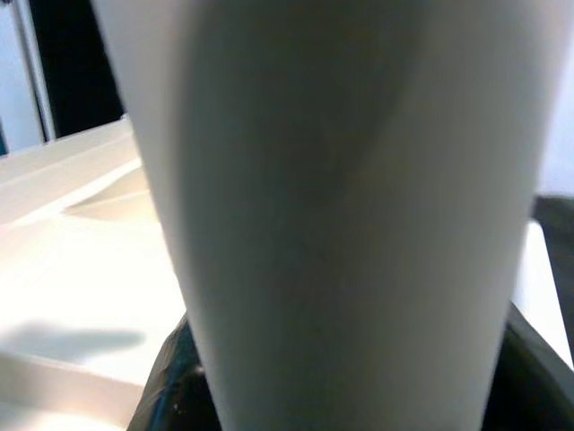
**Question:** How far apart, point to point, are the spot at column 302, row 48 and the spot at column 210, row 32, in cm?
**Answer:** roughly 1.0 centimetres

**Question:** Estimate how far from the lens the spot at column 401, row 307 is. Give it in cm.
**Answer:** roughly 4.8 centimetres

**Question:** Roughly how far is the spot at column 401, row 307 from the spot at column 412, row 61 in the actual scene, in cm?
**Answer:** roughly 3.0 centimetres

